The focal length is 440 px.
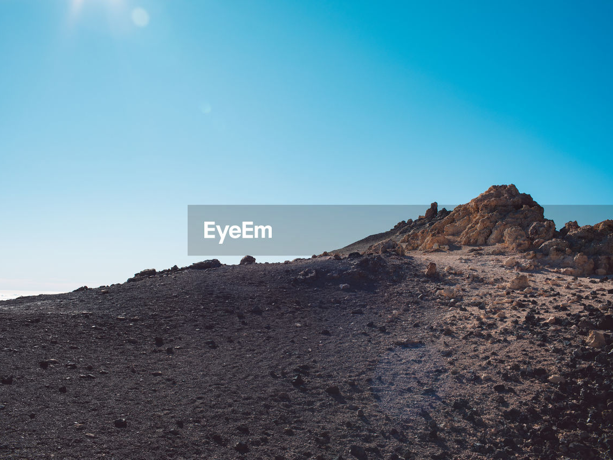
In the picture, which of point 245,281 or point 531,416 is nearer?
point 531,416

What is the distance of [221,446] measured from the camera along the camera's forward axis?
713 centimetres

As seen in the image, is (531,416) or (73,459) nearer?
(73,459)

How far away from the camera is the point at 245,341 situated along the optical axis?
11269mm

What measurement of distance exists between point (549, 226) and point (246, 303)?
1307cm

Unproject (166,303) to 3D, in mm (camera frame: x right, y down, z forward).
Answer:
(-4239, 2232, 13129)

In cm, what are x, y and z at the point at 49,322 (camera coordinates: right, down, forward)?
(-660, 239, 1102)

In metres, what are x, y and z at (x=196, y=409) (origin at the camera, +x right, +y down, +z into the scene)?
(-2.03, 3.30, 7.99)

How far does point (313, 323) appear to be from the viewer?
41.5 ft

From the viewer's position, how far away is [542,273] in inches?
616

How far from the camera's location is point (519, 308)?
12.4m

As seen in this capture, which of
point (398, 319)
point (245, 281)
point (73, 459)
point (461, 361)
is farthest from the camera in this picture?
point (245, 281)

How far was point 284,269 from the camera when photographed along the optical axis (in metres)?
16.8

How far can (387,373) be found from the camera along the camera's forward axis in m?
9.89

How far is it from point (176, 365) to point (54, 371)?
2398 mm

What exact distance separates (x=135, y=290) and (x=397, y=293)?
28.7ft

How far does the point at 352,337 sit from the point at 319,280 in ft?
13.9

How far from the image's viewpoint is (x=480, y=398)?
8758 millimetres

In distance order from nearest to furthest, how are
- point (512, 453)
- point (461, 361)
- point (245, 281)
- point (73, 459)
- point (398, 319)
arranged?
1. point (73, 459)
2. point (512, 453)
3. point (461, 361)
4. point (398, 319)
5. point (245, 281)

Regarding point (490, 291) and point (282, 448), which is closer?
point (282, 448)

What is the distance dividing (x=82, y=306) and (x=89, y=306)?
243 millimetres

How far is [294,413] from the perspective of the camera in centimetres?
824

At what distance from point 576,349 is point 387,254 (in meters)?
9.32
